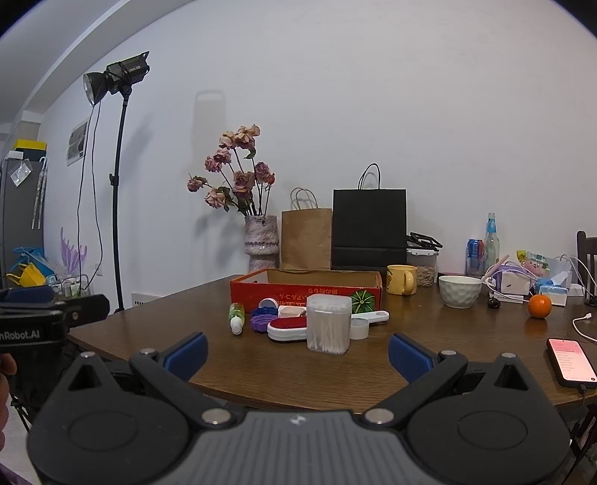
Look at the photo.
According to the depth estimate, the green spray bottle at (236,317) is 0.498 m from the camera.
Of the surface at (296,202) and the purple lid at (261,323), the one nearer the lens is the purple lid at (261,323).
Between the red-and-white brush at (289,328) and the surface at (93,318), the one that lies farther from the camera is the red-and-white brush at (289,328).
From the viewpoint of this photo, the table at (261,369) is 0.360 m away.
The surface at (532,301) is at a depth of 0.478 m.
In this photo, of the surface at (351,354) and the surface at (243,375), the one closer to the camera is the surface at (243,375).
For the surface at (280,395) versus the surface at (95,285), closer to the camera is the surface at (280,395).
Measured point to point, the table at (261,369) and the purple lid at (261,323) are 0.136 m apart.
